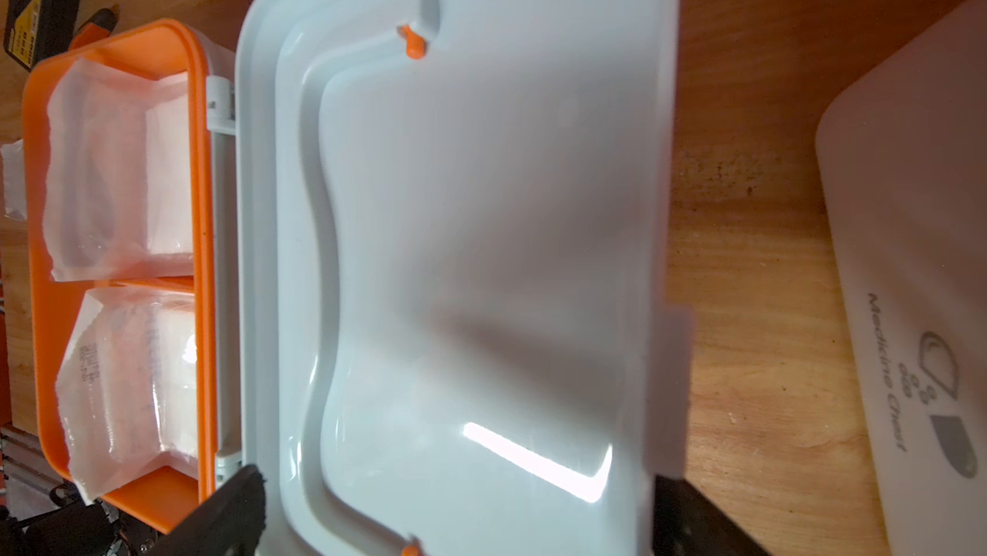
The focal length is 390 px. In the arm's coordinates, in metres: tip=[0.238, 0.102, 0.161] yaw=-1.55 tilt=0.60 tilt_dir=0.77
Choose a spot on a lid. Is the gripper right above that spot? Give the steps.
Lid: pixel (465, 404)
Spot straight below the gripper: (497, 434)
Gap right in the picture ~ -0.011 m
Gap up in the picture ~ 0.006 m
Picture right, in the arm's axes = (cos(yaw), sin(yaw)) = (cos(-1.55), sin(-1.55)) = (0.021, -1.000)
Picture up, in the arm's axes = (-sin(yaw), cos(yaw)) = (1.000, 0.021)
Move = gap right * picture right + gap up * picture up = -0.011 * (0.021, -1.000) + 0.006 * (1.000, 0.021) = (0.006, 0.011) m
Goal = tip + move = (0.238, 0.102) + (0.006, 0.011) = (0.244, 0.113) m
Distance to move = sqrt(0.006**2 + 0.011**2) = 0.013 m
Lined up (within 0.02 m)? 0.013 < 0.02, so yes
